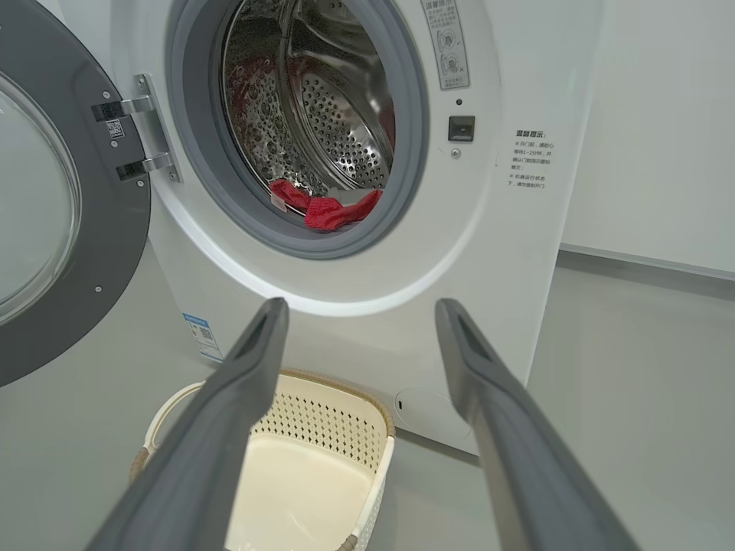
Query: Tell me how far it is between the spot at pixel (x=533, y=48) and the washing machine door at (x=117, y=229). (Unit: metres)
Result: approx. 0.475 metres
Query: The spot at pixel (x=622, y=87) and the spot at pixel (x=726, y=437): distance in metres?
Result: approx. 0.616 metres
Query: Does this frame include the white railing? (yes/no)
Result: no
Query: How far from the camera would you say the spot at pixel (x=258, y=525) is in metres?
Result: approx. 0.470 metres
